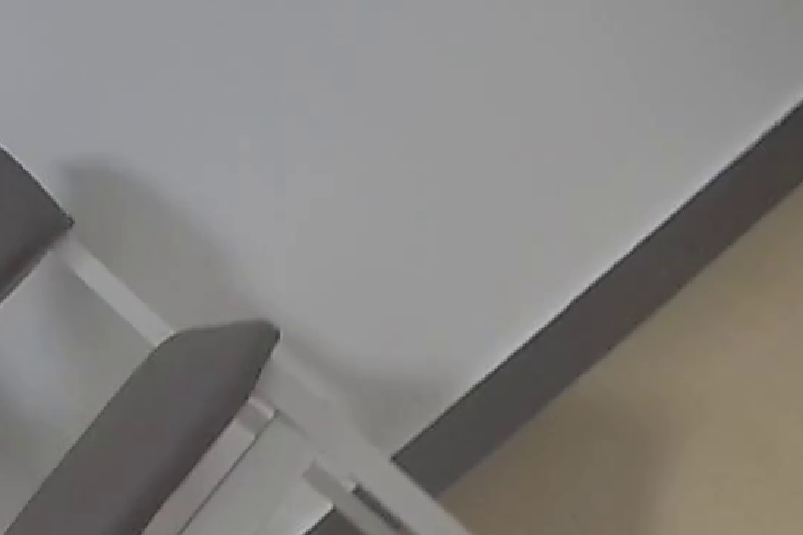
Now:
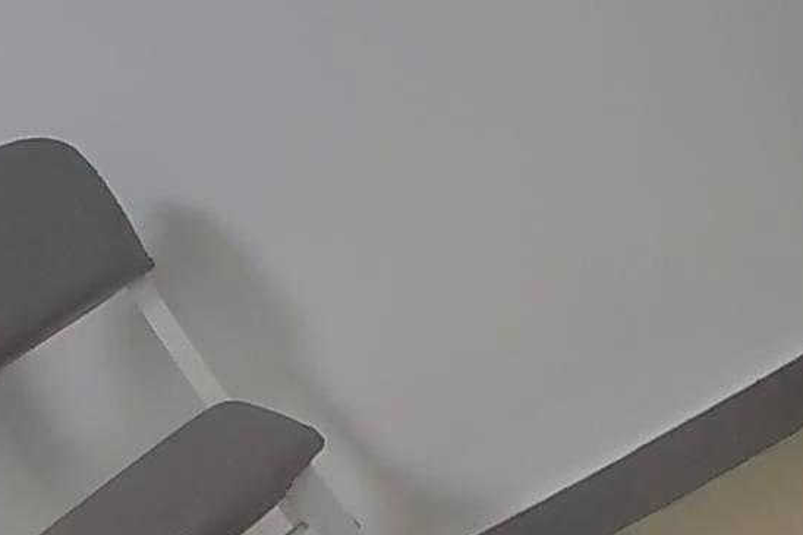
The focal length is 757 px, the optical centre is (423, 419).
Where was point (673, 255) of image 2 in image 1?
[569, 109]
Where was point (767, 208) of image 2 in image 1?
[650, 47]
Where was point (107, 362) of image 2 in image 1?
[48, 325]
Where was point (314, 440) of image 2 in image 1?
[268, 336]
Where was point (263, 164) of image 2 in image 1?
[157, 103]
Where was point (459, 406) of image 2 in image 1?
[395, 295]
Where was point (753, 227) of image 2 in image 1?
[641, 68]
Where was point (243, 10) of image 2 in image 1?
out of view
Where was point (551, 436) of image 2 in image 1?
[489, 305]
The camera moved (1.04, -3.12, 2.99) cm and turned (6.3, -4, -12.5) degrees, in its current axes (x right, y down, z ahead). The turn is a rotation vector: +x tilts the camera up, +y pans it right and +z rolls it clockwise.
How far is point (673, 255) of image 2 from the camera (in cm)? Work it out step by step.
Same point in image 1: (569, 109)
Lens distortion: too large to triangulate
Depth ≈ 83.4 cm
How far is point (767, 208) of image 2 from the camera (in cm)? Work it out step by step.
Same point in image 1: (650, 47)
Lens distortion: too large to triangulate
Depth ≈ 80.8 cm
